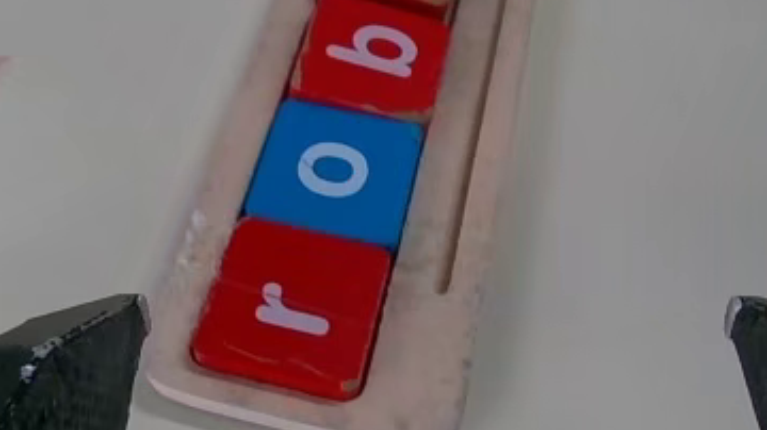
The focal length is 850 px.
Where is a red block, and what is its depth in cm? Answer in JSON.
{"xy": [297, 296], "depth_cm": 15.7}
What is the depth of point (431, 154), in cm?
17.9
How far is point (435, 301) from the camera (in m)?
0.16
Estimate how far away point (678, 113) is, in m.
0.20
